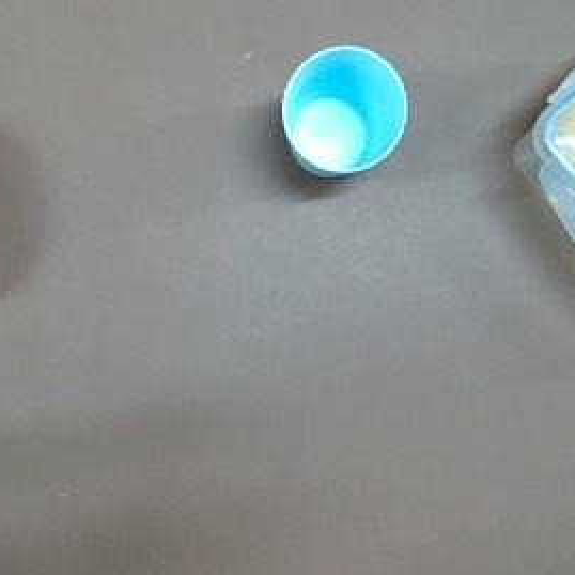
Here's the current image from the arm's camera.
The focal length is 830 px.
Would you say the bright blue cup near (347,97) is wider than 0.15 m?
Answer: no
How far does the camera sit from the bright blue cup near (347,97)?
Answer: around 56.3 cm
